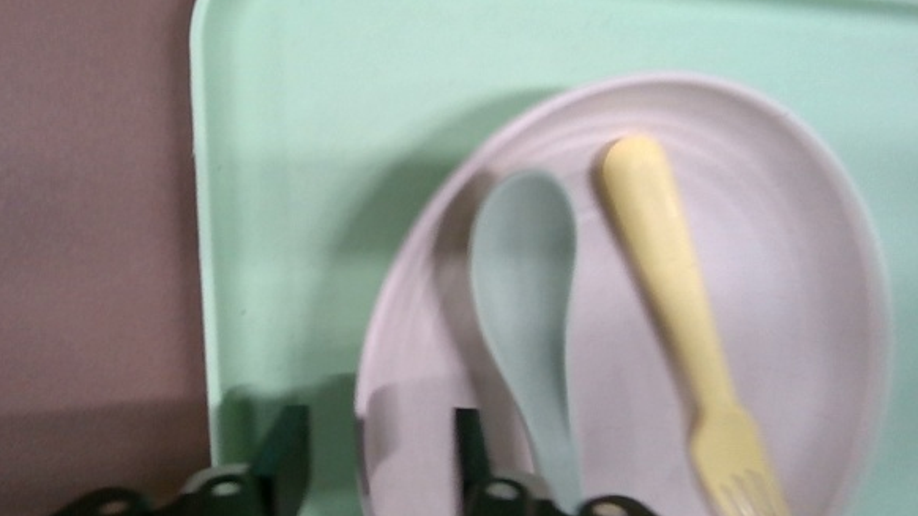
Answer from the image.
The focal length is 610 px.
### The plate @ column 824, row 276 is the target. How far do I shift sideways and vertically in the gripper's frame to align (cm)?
right by 16.5 cm, then up by 4.0 cm

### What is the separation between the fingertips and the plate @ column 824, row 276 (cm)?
18.4 cm

